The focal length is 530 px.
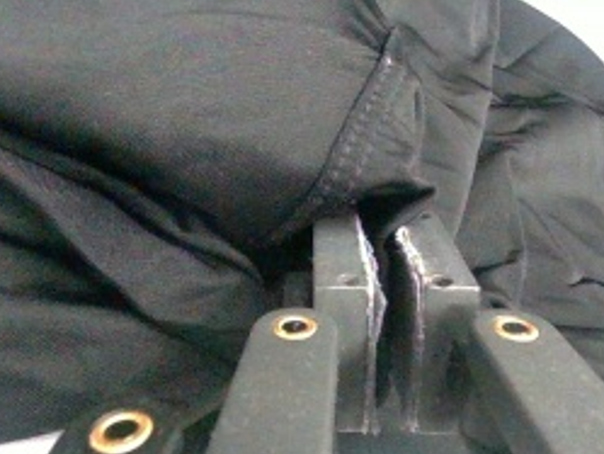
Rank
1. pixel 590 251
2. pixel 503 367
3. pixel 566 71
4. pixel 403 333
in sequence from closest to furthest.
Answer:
pixel 503 367, pixel 403 333, pixel 590 251, pixel 566 71

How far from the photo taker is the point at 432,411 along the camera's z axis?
8.6 centimetres

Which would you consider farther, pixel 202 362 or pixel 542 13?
pixel 542 13

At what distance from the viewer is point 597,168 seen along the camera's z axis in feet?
0.59

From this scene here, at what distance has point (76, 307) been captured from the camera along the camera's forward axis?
0.289 feet

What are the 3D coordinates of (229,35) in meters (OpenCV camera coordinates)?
(-0.016, -0.043, 0.118)

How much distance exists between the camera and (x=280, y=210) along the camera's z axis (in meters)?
0.11

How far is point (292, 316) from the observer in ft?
0.25

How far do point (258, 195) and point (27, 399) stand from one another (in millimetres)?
51

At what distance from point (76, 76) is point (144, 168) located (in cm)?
2.0

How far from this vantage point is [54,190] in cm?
9.2

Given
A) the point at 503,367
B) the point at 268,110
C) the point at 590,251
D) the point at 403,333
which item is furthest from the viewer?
the point at 590,251

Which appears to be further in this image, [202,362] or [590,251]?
[590,251]

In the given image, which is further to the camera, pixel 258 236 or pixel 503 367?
pixel 258 236

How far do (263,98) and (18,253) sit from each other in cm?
5.3

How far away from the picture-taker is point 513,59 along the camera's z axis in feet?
0.63

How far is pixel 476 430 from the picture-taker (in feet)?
0.24

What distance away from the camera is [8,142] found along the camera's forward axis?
0.09m

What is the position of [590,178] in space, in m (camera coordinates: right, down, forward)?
(0.100, -0.017, 0.177)

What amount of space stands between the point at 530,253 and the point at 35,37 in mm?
140

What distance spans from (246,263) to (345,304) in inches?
0.98

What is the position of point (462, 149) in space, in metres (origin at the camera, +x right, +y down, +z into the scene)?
(0.050, -0.024, 0.160)
